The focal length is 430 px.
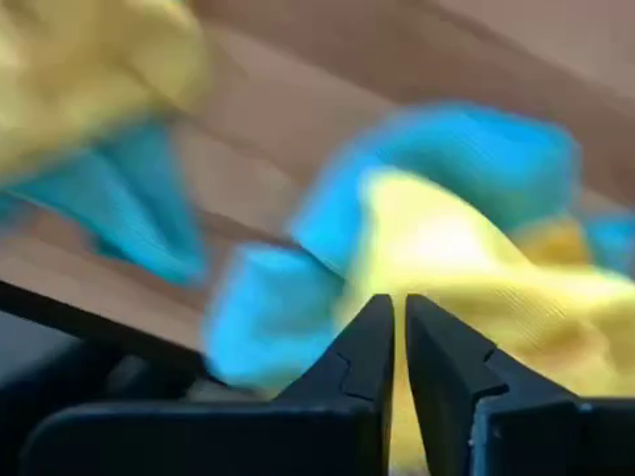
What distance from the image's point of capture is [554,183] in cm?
18.0

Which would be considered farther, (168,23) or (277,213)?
(277,213)

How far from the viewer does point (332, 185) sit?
189 mm

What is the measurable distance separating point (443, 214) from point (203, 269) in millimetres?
144

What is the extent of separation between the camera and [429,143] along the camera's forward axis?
0.181 metres

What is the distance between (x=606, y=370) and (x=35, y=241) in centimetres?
29.0

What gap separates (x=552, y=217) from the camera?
0.186 meters

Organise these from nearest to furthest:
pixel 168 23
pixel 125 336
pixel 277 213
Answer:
pixel 168 23 → pixel 277 213 → pixel 125 336

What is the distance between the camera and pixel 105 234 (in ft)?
0.744

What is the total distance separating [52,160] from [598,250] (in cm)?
27.3

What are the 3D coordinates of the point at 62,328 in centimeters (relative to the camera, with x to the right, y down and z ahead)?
(-15.6, 5.6, 28.2)

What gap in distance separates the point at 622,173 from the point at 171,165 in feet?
0.729

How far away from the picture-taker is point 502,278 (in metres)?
0.143

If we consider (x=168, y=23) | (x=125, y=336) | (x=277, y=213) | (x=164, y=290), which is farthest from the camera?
(x=125, y=336)

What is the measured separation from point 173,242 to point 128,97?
0.074 meters

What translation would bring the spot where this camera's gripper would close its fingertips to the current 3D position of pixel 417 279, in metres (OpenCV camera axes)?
(0.012, -0.004, 0.038)

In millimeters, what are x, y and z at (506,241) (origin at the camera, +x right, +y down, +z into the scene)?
(77, 1, 167)

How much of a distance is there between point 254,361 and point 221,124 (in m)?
0.116

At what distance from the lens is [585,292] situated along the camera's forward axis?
0.490 feet

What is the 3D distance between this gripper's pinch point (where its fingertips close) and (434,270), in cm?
4.3

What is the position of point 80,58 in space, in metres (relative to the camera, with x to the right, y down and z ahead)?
(-0.097, -0.074, 0.187)

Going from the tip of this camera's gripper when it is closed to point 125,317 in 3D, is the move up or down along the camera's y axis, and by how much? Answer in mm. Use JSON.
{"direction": "down", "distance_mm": 30}

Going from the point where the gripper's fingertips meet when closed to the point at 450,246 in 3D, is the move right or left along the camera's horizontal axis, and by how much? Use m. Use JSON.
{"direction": "right", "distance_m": 0.026}

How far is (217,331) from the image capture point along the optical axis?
0.222 meters

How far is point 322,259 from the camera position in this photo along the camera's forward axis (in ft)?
0.608

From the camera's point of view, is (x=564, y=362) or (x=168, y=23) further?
(x=168, y=23)
